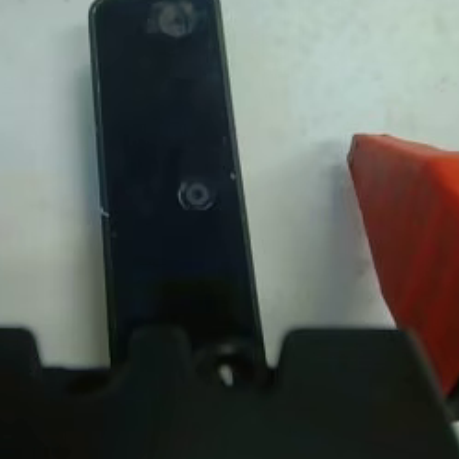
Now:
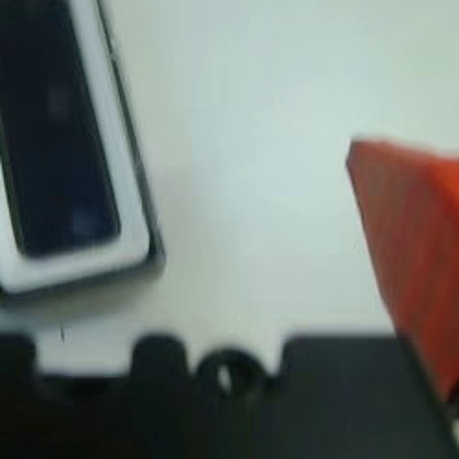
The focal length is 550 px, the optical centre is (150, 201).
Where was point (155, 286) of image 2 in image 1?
out of view
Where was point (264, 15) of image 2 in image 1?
out of view
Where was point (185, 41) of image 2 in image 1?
out of view
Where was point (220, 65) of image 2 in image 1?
out of view
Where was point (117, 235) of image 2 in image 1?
out of view
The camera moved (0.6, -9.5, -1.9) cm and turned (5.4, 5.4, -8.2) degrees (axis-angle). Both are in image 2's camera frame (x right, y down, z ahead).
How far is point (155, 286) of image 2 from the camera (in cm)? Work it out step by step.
Match in image 1: out of view, so can't triangulate
Depth ≈ 16.3 cm
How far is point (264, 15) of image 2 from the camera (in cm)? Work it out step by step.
Match in image 1: out of view, so can't triangulate
Depth ≈ 19.1 cm
